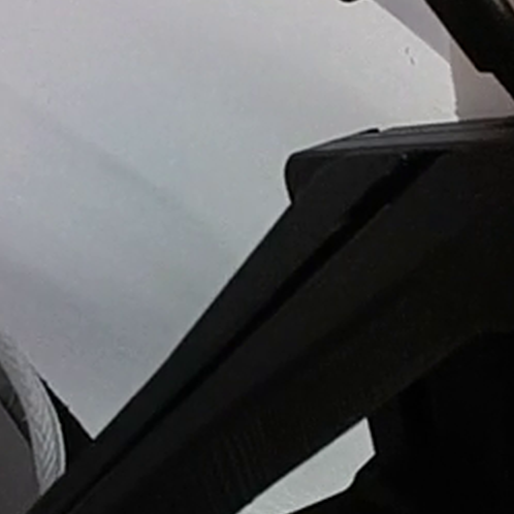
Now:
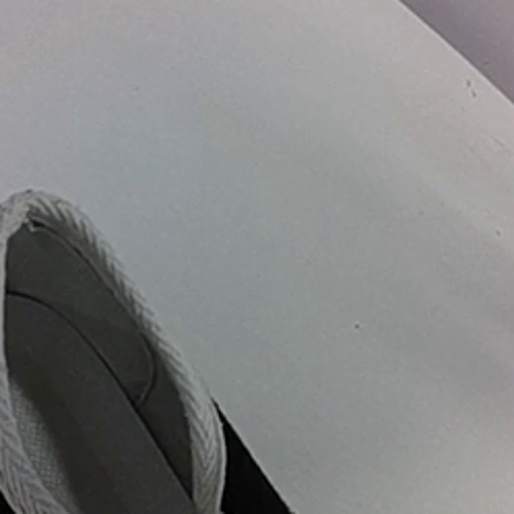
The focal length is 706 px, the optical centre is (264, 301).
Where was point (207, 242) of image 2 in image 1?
[112, 232]
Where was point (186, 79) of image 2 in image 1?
[100, 68]
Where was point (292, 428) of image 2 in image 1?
hidden
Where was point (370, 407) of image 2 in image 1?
hidden
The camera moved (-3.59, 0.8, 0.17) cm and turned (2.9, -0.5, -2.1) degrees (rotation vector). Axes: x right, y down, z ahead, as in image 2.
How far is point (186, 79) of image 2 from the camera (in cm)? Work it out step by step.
Match in image 1: (100, 68)
Lens distortion: too large to triangulate
Depth ~ 33.1 cm
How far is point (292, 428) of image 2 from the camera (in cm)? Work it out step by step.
Match in image 1: hidden, so can't triangulate
Depth ~ 25.7 cm
